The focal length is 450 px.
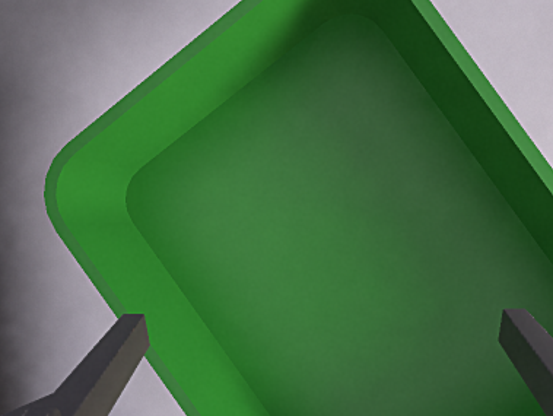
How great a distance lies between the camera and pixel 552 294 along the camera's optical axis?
23.8cm

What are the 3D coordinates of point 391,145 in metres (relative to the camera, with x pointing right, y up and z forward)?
(0.066, 0.036, 0.257)

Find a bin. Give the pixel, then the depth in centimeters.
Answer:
(356, 276), 25.9 centimeters

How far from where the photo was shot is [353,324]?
259mm

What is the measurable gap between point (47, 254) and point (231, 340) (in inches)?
5.16

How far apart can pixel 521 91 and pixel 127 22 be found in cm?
23.5

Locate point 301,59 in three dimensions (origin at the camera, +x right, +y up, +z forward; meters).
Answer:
(0.015, 0.085, 0.268)

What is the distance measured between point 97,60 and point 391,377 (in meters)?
0.26

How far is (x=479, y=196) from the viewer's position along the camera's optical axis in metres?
0.25

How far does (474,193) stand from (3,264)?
0.973 ft

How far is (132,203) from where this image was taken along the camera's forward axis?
0.29m

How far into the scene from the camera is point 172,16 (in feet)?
0.94

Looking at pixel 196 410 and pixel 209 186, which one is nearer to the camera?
pixel 196 410

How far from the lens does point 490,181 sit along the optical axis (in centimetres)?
24.6

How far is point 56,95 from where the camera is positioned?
0.986 feet

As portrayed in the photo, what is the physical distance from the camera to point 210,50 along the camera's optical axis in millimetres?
218
